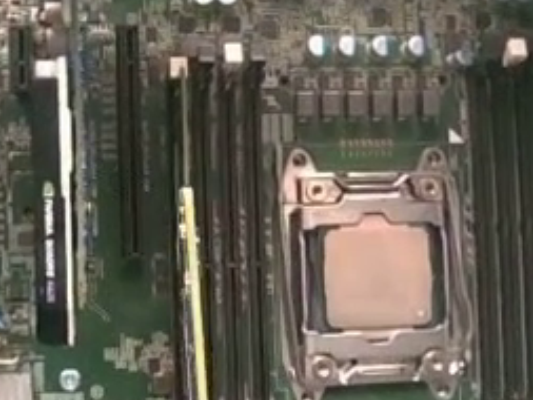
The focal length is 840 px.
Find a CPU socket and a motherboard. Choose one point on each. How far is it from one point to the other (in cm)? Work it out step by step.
CPU socket: at (376, 308), depth: about 32.8 cm
Motherboard: at (5, 116), depth: about 32.4 cm
Difference in the image plane: about 16.3 cm
Depth difference = 32.8 - 32.4 = 0.4 cm
Total distance = sqrt(difference in the image plane^2 + depth difference^2) = sqrt(16.3^2 + 0.4^2) = 16.3 cm
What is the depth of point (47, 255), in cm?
25.4
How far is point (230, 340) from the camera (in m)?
0.33
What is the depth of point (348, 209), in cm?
33.0
